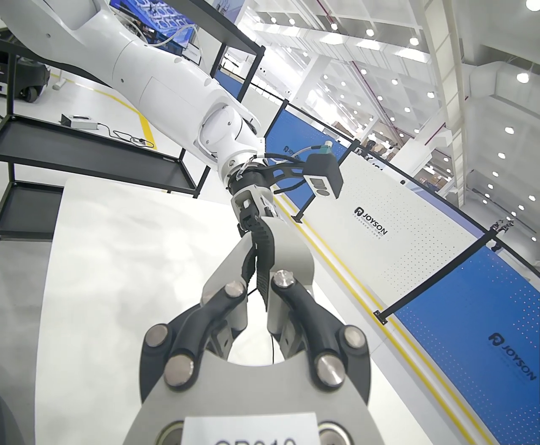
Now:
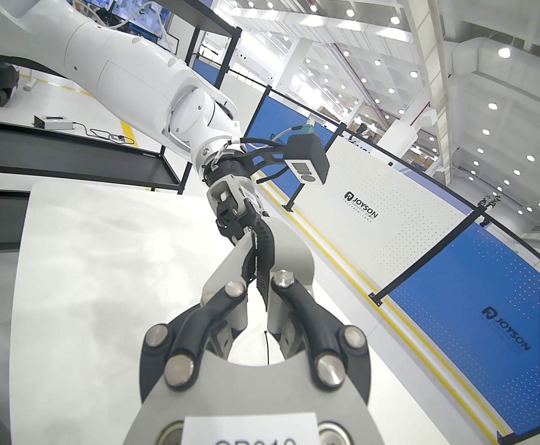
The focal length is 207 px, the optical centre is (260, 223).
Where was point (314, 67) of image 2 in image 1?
[332, 83]
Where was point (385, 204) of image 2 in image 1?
[395, 221]
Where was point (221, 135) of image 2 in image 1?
[247, 149]
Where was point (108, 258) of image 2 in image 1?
[132, 253]
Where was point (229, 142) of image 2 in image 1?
[254, 156]
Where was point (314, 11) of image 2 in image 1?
[334, 29]
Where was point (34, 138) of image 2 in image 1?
[63, 136]
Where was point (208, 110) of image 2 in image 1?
[236, 126]
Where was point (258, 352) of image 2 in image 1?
[264, 352]
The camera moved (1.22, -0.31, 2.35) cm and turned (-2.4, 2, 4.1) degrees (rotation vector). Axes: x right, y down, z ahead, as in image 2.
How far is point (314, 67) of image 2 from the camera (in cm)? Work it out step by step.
In image 1: (332, 83)
Lens distortion: too large to triangulate
Depth by eye ≈ 510.2 cm
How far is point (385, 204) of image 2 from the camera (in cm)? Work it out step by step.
In image 1: (395, 221)
Lens distortion: small
Without the rotation = (395, 221) rotated by (2.4, -2, -4.1) degrees = (384, 203)
Disparity in x = 384 - 385 = -1 px, too small to triangulate
Depth by eye ≈ 136.9 cm
